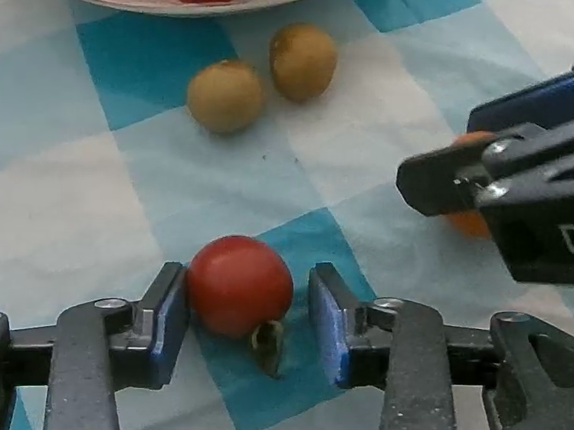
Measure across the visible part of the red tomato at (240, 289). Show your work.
Real size ≈ 2.6 cm
Opposite edges: (217, 239), (257, 326)
Size in the image = √((257 - 217)² + (326 - 239)²) = 96 px
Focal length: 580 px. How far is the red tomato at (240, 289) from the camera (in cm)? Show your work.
Distance from the camera = focal length · real size / size in the image = 580 · 2.6 / 96 = 15.7 cm
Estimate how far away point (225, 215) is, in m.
0.183
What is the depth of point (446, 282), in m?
0.170
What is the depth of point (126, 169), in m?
0.192
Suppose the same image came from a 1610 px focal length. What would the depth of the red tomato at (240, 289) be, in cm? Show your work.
Distance from the camera = focal length · real size / size in the image = 1610 · 2.6 / 96 = 43.6 cm
